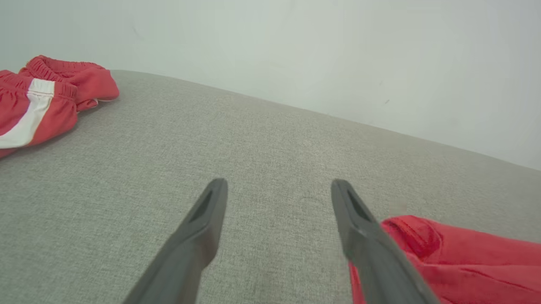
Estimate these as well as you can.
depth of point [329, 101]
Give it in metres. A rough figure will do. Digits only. 0.61
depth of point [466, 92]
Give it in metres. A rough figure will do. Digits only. 0.59
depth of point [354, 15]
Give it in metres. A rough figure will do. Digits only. 0.52
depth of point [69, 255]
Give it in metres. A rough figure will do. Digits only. 0.16
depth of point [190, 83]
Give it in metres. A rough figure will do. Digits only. 0.43
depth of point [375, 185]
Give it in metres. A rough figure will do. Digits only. 0.27
